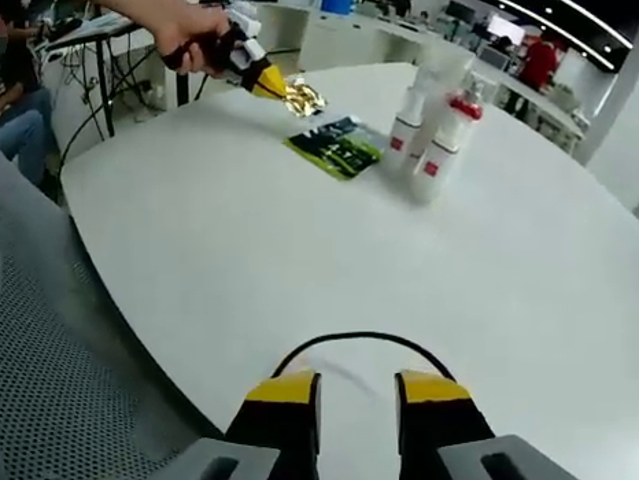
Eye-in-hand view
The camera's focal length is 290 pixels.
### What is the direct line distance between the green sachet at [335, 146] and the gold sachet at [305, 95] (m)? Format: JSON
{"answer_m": 0.082}

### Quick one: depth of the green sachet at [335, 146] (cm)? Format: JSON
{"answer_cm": 37.9}

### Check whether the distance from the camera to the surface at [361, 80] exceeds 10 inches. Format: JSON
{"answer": true}

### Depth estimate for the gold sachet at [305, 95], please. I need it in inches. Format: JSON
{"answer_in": 14.0}

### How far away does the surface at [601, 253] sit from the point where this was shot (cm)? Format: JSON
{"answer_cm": 35.6}

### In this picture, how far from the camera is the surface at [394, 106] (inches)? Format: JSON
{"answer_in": 21.4}

